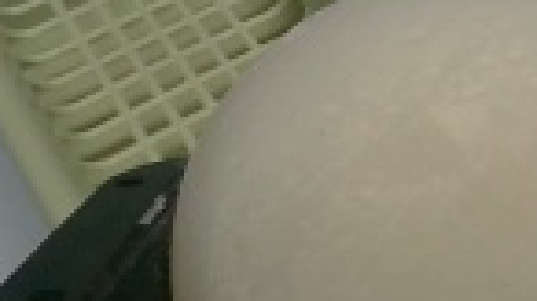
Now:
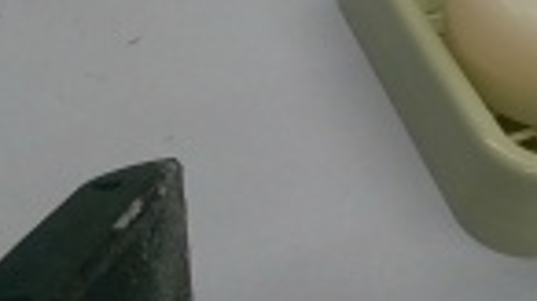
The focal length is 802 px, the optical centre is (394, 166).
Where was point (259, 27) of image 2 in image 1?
out of view
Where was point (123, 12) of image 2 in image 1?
out of view
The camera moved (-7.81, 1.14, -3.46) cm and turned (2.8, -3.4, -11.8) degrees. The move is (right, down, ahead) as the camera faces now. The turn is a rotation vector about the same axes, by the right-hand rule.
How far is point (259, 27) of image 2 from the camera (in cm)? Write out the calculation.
In image 1: out of view, so can't triangulate
Depth by eye ≈ 25.0 cm
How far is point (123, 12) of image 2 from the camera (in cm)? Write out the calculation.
In image 1: out of view, so can't triangulate
Depth by eye ≈ 24.9 cm
